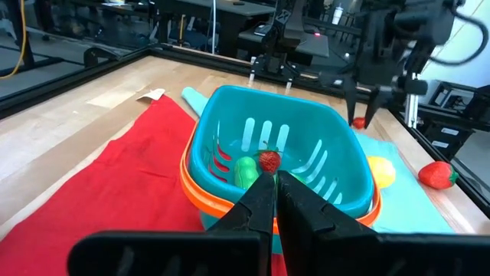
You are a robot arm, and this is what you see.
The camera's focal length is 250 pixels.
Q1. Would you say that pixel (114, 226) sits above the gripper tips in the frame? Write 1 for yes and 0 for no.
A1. 0.

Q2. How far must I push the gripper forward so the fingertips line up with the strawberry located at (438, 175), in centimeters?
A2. It's 24.4 cm.

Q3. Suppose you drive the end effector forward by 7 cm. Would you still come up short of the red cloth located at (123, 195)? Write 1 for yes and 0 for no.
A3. 1

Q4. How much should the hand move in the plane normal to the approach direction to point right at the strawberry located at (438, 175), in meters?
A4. It's 0.285 m to the right and 0.126 m down.

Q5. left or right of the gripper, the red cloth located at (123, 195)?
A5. Easy: left.

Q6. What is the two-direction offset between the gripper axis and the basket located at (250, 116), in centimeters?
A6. In the tool frame, pointing the fingers straight at the basket located at (250, 116) calls for a shift of 0.6 cm to the left and 3.6 cm down.

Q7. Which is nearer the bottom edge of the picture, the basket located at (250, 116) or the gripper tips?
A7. The gripper tips are closer to the bottom edge than the basket located at (250, 116).

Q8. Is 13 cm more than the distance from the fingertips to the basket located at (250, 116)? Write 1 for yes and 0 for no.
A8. 0

